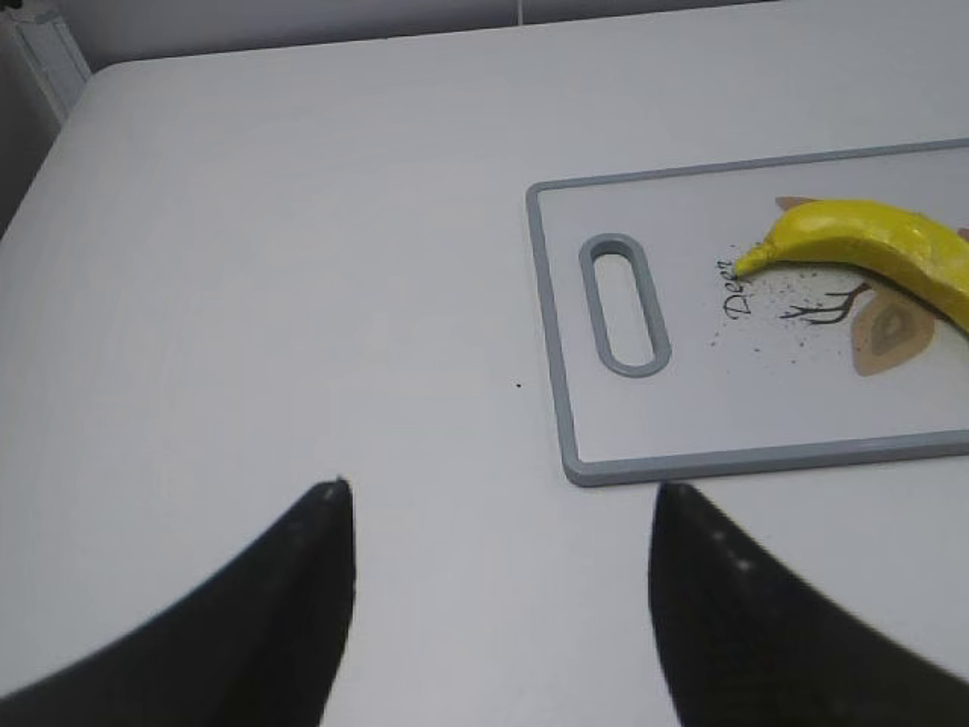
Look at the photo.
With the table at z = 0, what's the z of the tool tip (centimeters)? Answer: 22.4 cm
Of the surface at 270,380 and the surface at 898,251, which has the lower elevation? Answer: the surface at 270,380
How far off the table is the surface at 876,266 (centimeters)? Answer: 1.6 cm
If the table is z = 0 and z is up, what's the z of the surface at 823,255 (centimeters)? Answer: 1.7 cm
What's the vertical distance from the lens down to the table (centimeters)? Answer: 33.8 cm
